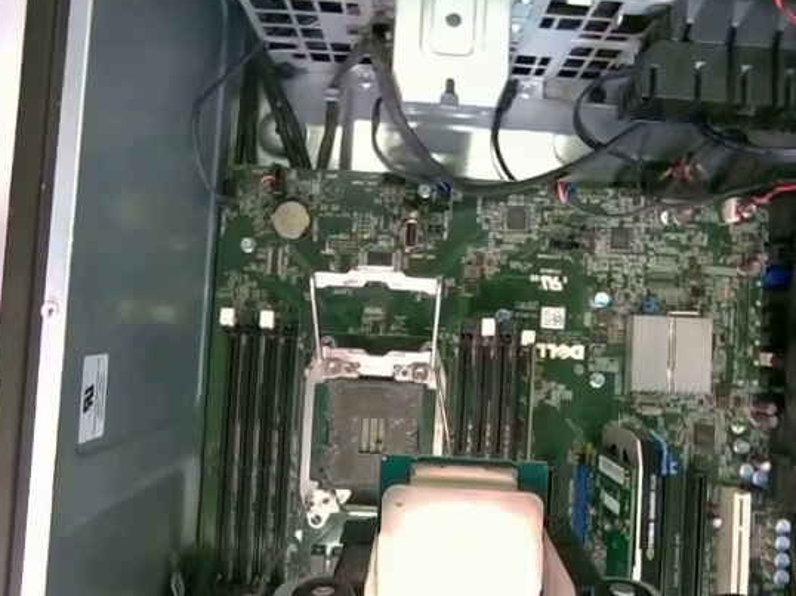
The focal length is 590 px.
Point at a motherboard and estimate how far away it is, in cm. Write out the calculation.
Location: (397, 315)
Endpoints: (209, 375), (761, 402)
Apparent size = √((761 - 209)² + (402 - 375)²) = 553 px
Actual size ≈ 30.2 cm
Distance from the camera = focal length · actual size / apparent size = 590 · 30.2 / 553 = 32.2 cm
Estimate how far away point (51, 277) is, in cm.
16.8
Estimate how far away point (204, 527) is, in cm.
31.2
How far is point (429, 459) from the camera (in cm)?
15.7
